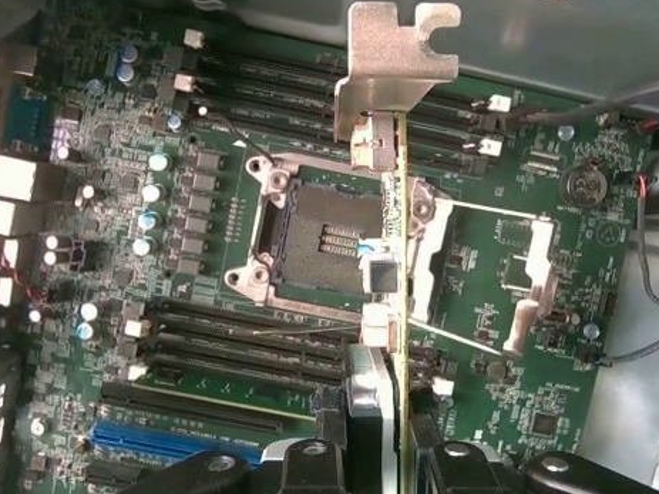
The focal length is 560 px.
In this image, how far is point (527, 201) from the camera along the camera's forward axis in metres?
0.276

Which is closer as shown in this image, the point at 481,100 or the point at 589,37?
the point at 589,37

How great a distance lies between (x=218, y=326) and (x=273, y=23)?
0.147 m

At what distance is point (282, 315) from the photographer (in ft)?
0.912

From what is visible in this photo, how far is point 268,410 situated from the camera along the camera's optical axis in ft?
0.822

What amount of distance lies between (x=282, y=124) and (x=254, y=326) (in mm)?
99

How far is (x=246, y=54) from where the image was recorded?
0.266 metres

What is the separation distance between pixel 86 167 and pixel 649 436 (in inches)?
12.97

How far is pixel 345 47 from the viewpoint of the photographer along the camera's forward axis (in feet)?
0.875

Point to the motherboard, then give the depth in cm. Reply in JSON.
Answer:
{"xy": [544, 390], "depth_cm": 28.4}

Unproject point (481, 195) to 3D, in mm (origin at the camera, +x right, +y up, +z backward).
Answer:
(75, 25, -275)

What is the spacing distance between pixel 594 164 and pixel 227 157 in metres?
0.179

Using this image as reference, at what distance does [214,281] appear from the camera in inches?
10.90

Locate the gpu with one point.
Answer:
(394,69)

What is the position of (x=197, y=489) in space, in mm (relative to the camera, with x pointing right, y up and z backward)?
(-21, -38, -89)

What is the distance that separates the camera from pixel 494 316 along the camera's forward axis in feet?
0.919

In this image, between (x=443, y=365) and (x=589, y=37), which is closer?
(x=589, y=37)

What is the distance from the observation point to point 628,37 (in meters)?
0.187

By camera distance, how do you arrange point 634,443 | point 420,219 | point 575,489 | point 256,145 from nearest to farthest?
point 575,489
point 256,145
point 420,219
point 634,443
